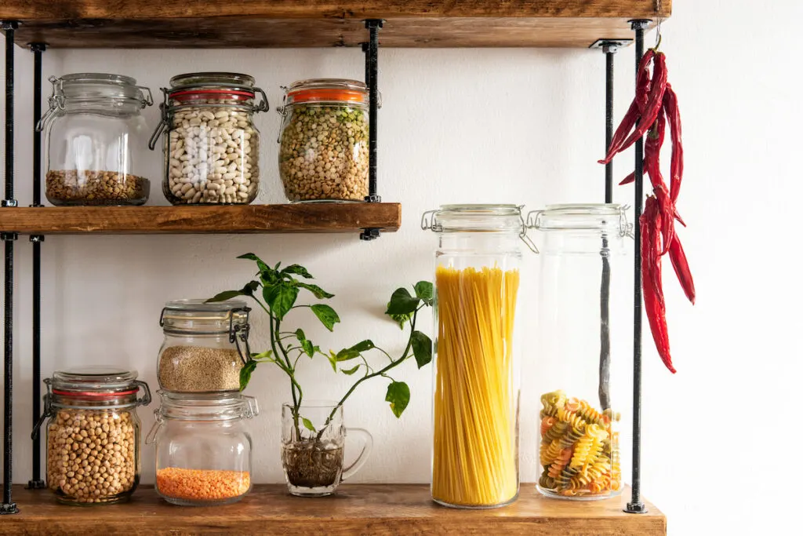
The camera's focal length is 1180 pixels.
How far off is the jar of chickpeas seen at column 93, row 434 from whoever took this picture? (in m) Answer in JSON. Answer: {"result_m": 1.26}
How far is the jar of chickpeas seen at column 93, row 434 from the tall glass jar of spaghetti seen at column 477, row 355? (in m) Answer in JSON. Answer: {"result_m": 0.42}
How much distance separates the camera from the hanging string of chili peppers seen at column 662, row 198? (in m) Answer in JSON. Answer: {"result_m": 1.27}
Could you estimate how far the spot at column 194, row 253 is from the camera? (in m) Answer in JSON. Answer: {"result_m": 1.41}
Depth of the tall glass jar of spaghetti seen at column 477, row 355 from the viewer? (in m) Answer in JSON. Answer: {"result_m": 1.26}
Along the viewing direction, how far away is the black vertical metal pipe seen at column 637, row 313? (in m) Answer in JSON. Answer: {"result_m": 1.27}
